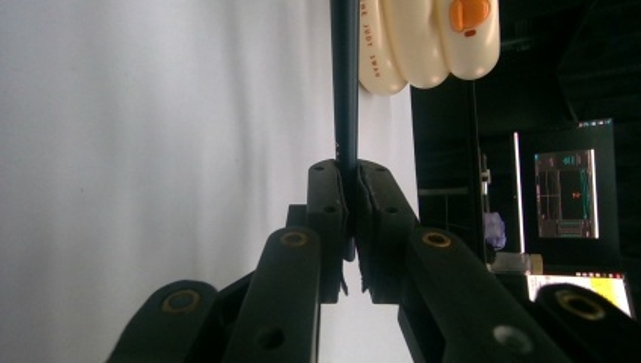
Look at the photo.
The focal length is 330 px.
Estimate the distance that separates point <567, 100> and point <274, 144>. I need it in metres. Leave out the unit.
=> 1.8
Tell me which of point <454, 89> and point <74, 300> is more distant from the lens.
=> point <454, 89>
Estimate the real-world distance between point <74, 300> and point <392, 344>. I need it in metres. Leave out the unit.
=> 0.3
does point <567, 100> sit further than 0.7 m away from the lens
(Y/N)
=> Y
